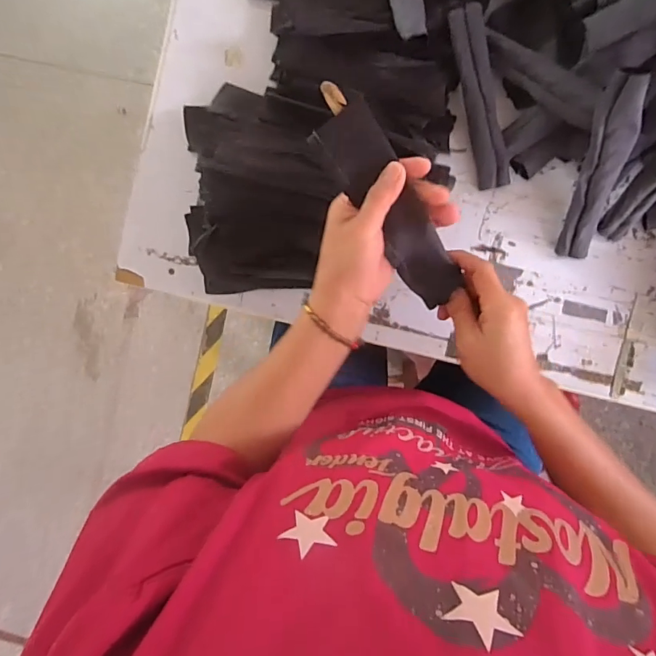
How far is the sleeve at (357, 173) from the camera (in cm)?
38.3
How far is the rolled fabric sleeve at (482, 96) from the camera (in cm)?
49.9
